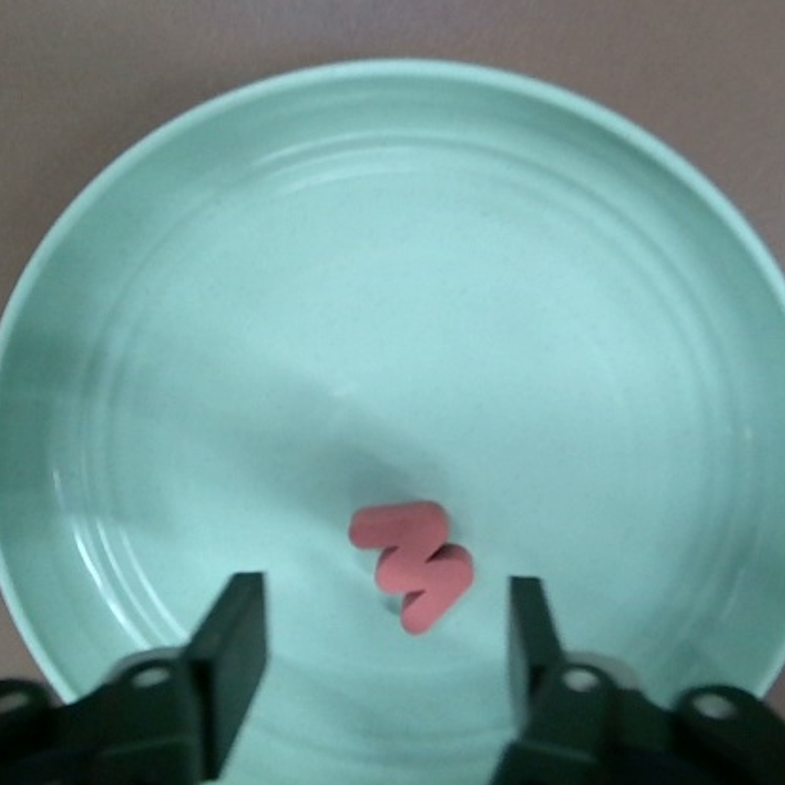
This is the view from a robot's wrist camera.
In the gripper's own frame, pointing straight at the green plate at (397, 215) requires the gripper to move up.
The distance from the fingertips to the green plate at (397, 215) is 3.6 in.
